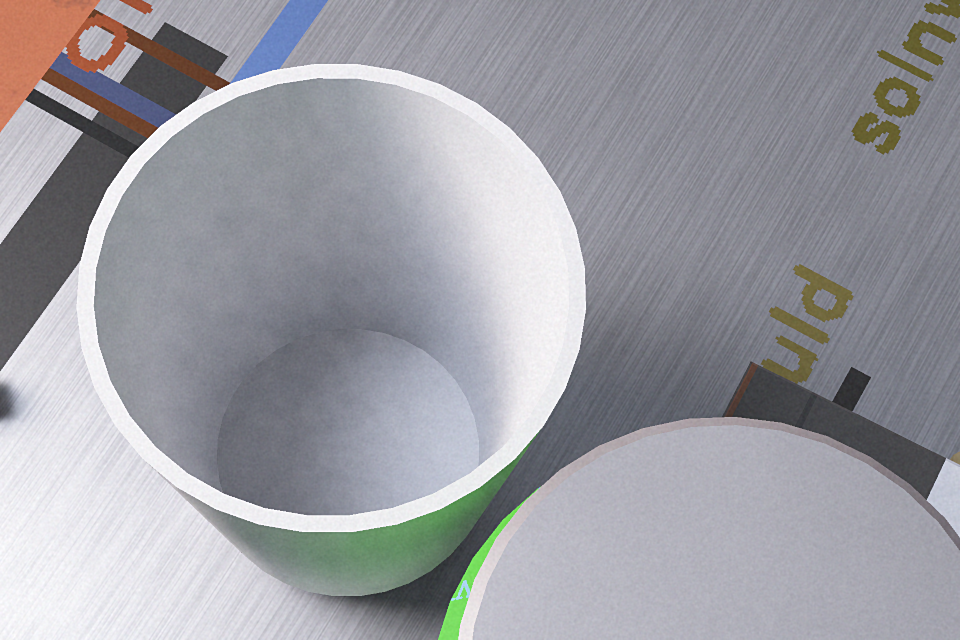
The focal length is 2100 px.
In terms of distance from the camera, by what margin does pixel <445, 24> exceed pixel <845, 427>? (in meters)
By about 0.068m.

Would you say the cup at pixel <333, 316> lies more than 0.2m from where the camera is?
yes

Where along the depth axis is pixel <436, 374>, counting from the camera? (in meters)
Roughly 0.466m.

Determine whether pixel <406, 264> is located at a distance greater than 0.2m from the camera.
yes

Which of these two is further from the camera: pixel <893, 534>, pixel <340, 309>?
That's pixel <340, 309>.

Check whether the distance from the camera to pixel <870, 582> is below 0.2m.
no

